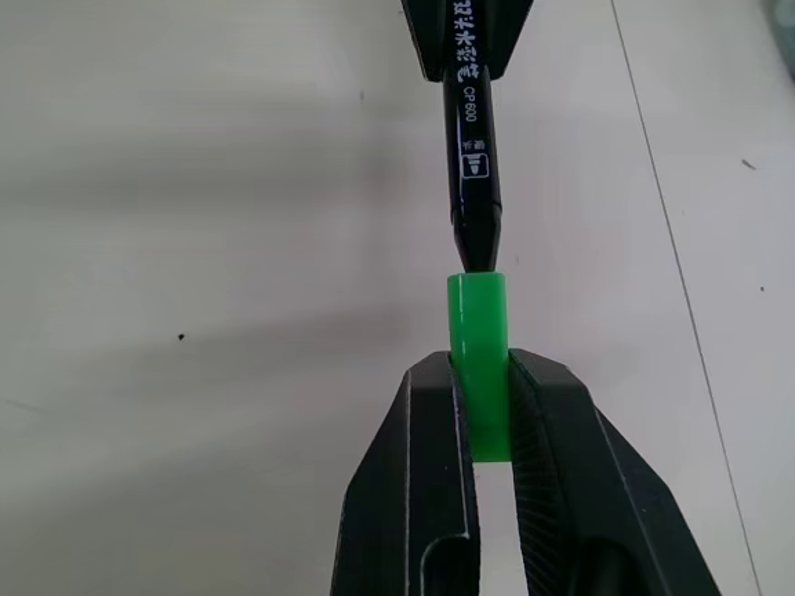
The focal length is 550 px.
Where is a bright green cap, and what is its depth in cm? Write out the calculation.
Location: (476, 324)
Endpoints: (476, 273), (483, 461)
Apparent span = √((483 - 476)² + (461 - 273)²) = 188 px
Actual span ≈ 3.4 cm
Depth = focal length × actual span / apparent span = 550 × 3.4 / 188 = 9.9 cm
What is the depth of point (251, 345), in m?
0.16
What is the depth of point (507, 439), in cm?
9.5
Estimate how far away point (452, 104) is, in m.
0.13
